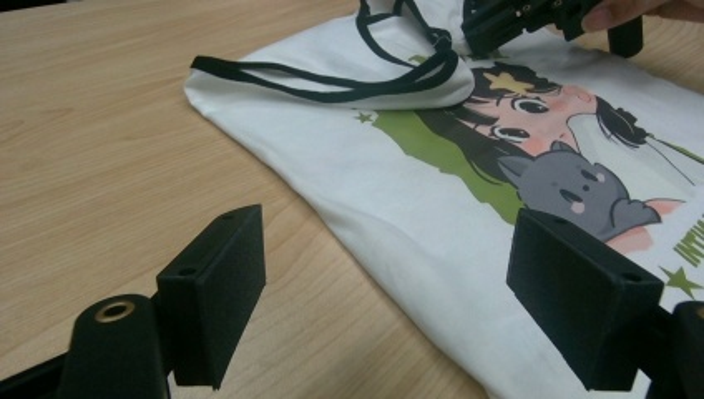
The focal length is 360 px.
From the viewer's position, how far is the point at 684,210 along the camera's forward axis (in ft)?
0.643

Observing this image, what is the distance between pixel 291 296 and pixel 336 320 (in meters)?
0.021

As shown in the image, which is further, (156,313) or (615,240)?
(615,240)

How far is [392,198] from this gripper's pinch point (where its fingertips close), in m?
0.073

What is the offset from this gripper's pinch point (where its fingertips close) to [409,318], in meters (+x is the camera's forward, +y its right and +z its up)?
(0.031, 0.013, -0.040)

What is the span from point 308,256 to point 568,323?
107mm

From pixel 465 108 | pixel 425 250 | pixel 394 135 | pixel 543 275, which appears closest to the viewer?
pixel 543 275

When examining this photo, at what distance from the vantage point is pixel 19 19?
0.313 m

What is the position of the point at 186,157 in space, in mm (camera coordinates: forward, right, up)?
(203, -93, 24)

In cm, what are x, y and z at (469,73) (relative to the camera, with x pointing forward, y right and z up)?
(23.2, 7.5, 8.1)

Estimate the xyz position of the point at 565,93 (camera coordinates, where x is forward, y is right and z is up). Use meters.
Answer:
(0.269, 0.160, 0.080)

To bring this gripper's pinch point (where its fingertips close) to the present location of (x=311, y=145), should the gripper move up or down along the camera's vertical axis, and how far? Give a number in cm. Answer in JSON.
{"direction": "up", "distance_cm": 3.9}

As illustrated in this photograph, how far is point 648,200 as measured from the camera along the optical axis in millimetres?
199

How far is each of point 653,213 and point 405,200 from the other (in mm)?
135

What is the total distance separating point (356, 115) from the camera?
0.235 metres

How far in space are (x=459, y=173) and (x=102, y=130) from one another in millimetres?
212

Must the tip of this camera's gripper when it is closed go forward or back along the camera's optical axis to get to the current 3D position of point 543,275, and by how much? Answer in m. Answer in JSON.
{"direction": "back", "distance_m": 0.028}

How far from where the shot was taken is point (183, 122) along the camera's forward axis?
224 mm

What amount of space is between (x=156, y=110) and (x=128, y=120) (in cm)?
1.8

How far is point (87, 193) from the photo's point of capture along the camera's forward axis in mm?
180

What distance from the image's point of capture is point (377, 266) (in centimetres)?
15.7

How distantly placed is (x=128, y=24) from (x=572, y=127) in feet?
1.220

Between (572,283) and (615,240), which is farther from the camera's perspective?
(615,240)

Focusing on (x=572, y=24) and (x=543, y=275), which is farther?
(x=572, y=24)

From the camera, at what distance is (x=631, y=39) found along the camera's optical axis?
30.0cm

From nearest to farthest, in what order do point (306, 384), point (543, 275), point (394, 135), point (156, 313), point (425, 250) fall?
point (156, 313), point (543, 275), point (306, 384), point (425, 250), point (394, 135)

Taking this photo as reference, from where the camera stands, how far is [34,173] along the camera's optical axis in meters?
0.187
